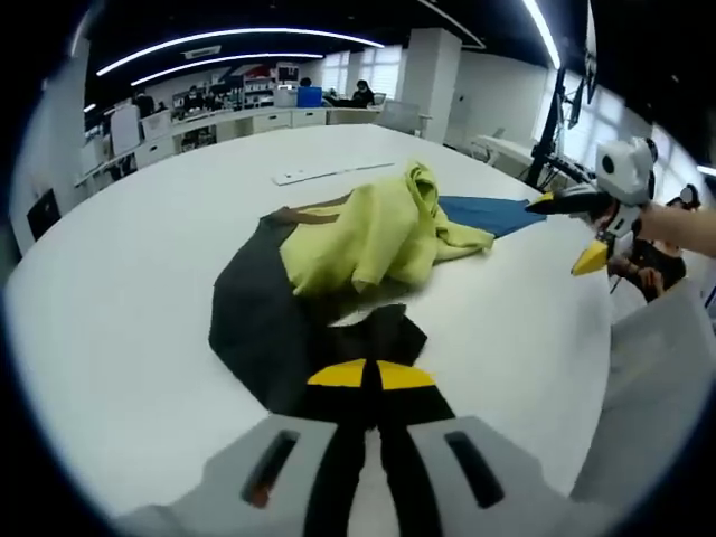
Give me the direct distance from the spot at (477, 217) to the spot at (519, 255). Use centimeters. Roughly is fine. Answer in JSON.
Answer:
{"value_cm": 10}
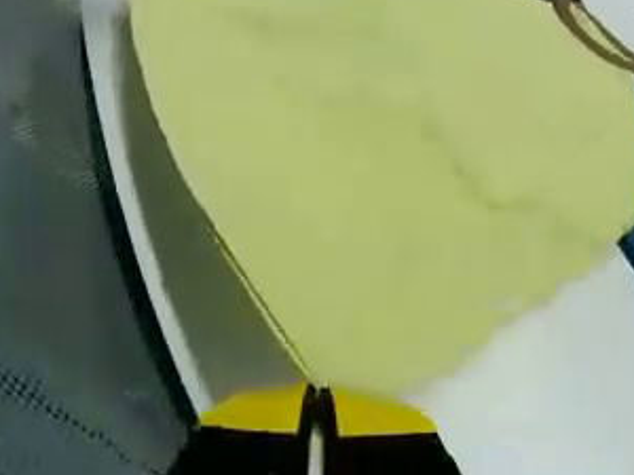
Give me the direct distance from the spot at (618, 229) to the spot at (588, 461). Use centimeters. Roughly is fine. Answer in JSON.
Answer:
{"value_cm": 14}
